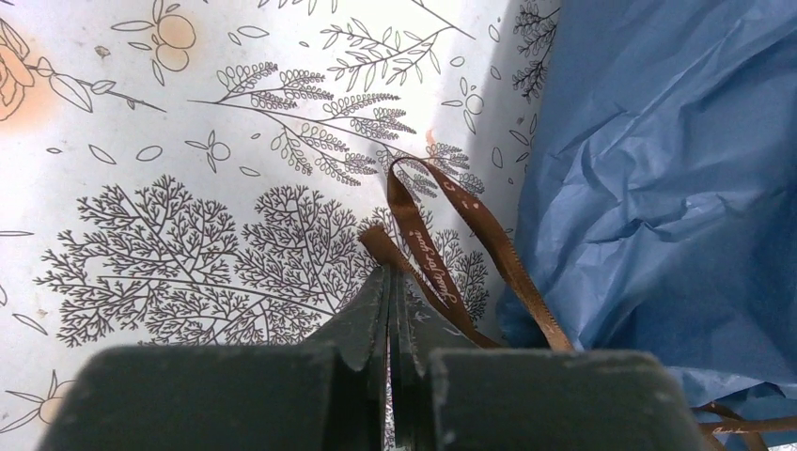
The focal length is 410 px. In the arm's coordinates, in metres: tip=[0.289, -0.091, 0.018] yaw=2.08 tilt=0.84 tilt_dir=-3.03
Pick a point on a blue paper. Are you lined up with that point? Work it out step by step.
Blue paper: at (658, 188)
Going straight down, the gripper lands at: (386, 275)
Error right in the picture ≈ 0.068 m
Error up in the picture ≈ 0.034 m
Picture right, in the arm's axes = (cos(yaw), sin(yaw)) = (cos(2.08), sin(2.08)) = (-0.487, 0.873)
Picture up, in the arm's axes = (-sin(yaw), cos(yaw)) = (-0.873, -0.487)
Move = error right × picture right + error up × picture up = 0.068 × (-0.487, 0.873) + 0.034 × (-0.873, -0.487) = (-0.063, 0.043) m
Target = tip + move = (0.289, -0.091) + (-0.063, 0.043) = (0.226, -0.048) m
Length of the move = √((-0.063)² + 0.043²) = 0.076 m
Lined up (within 0.02 m)? 0.076 ≥ 0.02, so no
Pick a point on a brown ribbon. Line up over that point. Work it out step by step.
Brown ribbon: at (426, 252)
Going straight down, the gripper lands at: (386, 275)
Error right in the picture ≈ 0.015 m
Error up in the picture ≈ 0.009 m
Picture right, in the arm's axes = (cos(yaw), sin(yaw)) = (cos(2.08), sin(2.08)) = (-0.487, 0.873)
Picture up, in the arm's axes = (-sin(yaw), cos(yaw)) = (-0.873, -0.487)
Move = error right × picture right + error up × picture up = 0.015 × (-0.487, 0.873) + 0.009 × (-0.873, -0.487) = (-0.015, 0.009) m
Target = tip + move = (0.289, -0.091) + (-0.015, 0.009) = (0.274, -0.082) m
Length of the move = √((-0.015)² + 0.009²) = 0.017 m
Lined up already (within 0.02 m)? 0.017 < 0.02, so yes
